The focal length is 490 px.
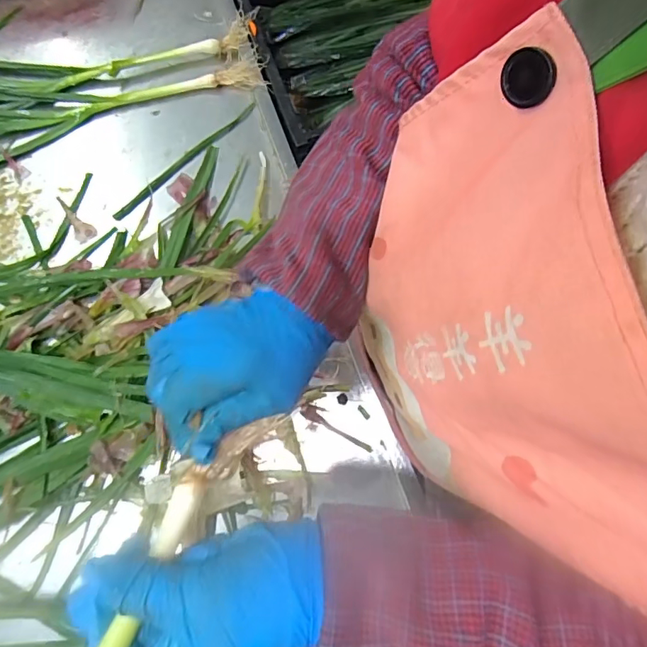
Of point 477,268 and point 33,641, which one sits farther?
point 33,641

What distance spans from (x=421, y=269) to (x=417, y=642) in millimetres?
187

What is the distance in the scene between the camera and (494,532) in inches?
12.65

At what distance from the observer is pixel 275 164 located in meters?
0.601

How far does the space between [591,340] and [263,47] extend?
1.952 feet

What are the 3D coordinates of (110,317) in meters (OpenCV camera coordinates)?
(-0.228, -0.013, 0.537)

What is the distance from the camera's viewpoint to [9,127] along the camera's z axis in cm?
60.7

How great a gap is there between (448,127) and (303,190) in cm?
14.1

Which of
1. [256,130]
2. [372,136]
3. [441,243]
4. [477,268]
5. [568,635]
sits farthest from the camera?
[256,130]

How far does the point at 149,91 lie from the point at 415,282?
531 millimetres

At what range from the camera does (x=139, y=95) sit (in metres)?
0.609

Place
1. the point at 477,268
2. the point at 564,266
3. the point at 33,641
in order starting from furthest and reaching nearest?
the point at 33,641, the point at 477,268, the point at 564,266

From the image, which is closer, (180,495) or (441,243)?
(441,243)

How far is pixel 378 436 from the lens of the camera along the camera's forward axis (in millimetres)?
548

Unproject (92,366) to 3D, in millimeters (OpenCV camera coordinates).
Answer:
(-234, 36, 518)

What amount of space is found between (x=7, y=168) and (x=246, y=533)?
556 mm

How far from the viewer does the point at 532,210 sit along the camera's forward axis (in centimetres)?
18.7

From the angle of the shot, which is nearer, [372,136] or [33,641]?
[372,136]

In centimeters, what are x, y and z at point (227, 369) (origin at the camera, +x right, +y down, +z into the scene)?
(-5.8, 2.4, 30.8)

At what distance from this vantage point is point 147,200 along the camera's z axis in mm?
586

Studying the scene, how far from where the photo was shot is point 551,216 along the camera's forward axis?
0.583 ft

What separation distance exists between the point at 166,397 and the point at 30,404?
0.989 ft

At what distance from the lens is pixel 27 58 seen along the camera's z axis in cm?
64.8
